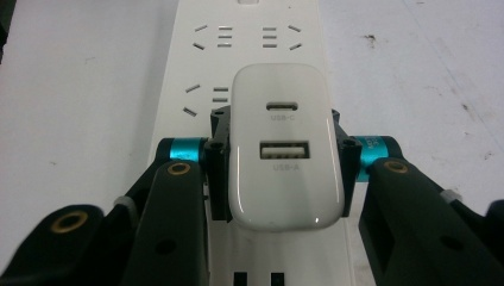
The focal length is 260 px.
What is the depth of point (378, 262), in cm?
6.9
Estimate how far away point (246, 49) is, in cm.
14.2
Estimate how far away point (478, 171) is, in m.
0.14
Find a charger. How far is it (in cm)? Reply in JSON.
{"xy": [285, 185], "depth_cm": 7.8}
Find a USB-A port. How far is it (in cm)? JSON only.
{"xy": [275, 149], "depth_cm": 8.4}
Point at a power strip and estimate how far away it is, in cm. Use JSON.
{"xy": [232, 35], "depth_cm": 14.7}
